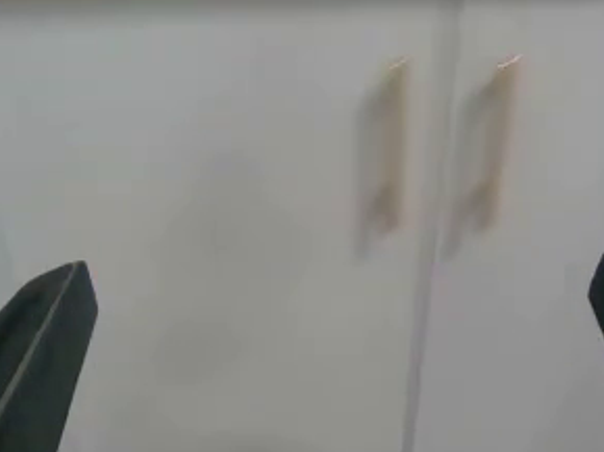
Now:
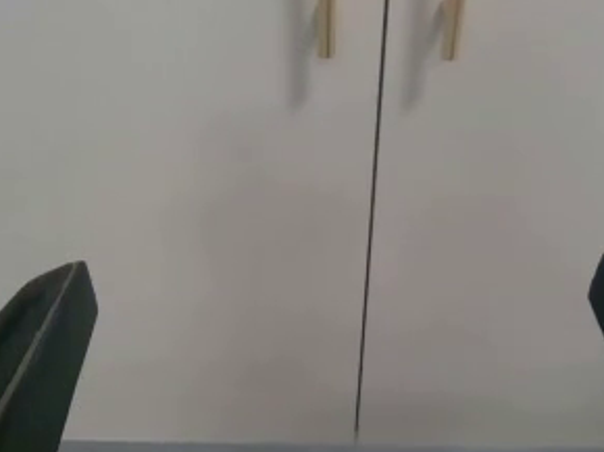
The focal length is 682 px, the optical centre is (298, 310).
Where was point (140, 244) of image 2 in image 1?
[227, 360]
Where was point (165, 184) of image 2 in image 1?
[252, 315]
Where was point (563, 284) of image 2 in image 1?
[573, 382]
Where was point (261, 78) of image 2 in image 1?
[336, 239]
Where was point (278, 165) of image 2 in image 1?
[344, 300]
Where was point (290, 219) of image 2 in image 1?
[352, 339]
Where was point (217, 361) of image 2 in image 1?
[282, 448]
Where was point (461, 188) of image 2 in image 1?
[490, 314]
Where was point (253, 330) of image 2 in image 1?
[314, 423]
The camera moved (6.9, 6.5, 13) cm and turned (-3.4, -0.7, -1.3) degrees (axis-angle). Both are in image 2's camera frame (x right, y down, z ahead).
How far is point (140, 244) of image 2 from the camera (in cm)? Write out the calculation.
Same point in image 1: (227, 360)
Lens distortion: small
Corrected for the turn = (227, 360) rotated by (3.4, 0.7, 1.3) degrees = (235, 318)
Parallax in x = 235 − 140 = 95 px
Pixels from centre = 235 − 298 = -63 px
Depth = (focal length × move right − pixels from centre × move ahead) ÷ parallax = (682 × 6.9 − (-63) × 13) ÷ 95 = (4705.8 − (-819)) ÷ 95 = 5524.8 ÷ 95 = 58.2 cm
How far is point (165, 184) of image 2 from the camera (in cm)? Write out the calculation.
Same point in image 1: (252, 315)
Lens distortion: small
Corrected for the turn = (252, 315) rotated by (3.4, 0.7, 1.3) degrees = (261, 274)
Parallax in x = 261 − 165 = 96 px
Pixels from centre = 261 − 298 = -37 px
Depth = (focal length × move right − pixels from centre × move ahead) ÷ parallax = (682 × 6.9 − (-37) × 13) ÷ 96 = (4705.8 − (-481)) ÷ 96 = 5186.8 ÷ 96 = 54.0 cm
